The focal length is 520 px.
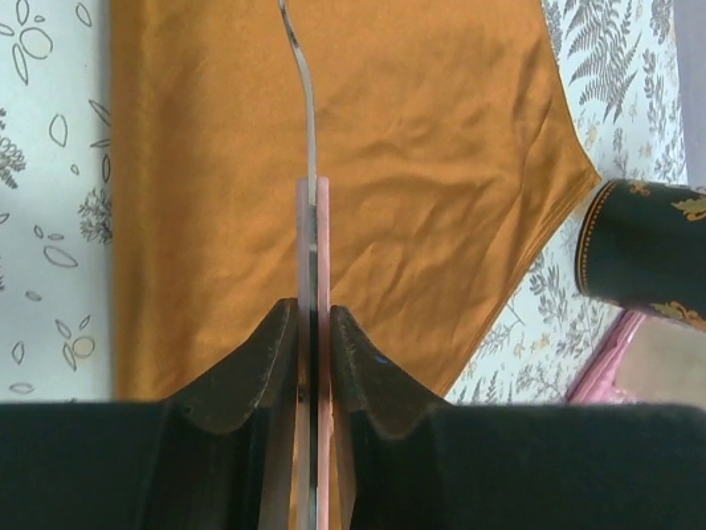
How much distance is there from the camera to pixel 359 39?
214 millimetres

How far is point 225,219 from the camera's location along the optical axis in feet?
0.623

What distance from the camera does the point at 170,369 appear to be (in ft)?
0.612

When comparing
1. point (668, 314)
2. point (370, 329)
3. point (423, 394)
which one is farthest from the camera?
point (668, 314)

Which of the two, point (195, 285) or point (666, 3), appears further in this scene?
point (666, 3)

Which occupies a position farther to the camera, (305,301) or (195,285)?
(195,285)

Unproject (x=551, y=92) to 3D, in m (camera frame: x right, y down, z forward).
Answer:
(0.123, -0.108, 0.328)

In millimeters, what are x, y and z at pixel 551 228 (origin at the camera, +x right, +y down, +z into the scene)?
(137, -25, 369)

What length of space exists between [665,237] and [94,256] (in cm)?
36.9

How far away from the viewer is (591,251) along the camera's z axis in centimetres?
41.0

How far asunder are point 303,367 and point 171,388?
0.078 metres

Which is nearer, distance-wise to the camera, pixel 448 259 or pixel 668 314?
pixel 448 259

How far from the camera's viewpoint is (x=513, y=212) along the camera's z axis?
1.075ft

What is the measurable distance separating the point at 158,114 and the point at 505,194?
8.64 inches

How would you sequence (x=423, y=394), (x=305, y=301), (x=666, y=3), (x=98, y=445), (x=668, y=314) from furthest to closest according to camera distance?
1. (x=666, y=3)
2. (x=668, y=314)
3. (x=305, y=301)
4. (x=423, y=394)
5. (x=98, y=445)

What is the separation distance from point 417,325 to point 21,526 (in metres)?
0.271

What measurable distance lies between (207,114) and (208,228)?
0.132 feet

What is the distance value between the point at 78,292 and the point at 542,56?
28.3 centimetres

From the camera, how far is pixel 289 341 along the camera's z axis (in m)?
0.114

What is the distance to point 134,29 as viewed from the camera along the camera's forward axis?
149mm

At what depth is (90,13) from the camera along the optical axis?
144 millimetres

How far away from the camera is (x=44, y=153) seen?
0.145 m

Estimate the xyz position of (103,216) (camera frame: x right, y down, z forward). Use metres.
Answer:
(-0.080, -0.016, 0.162)
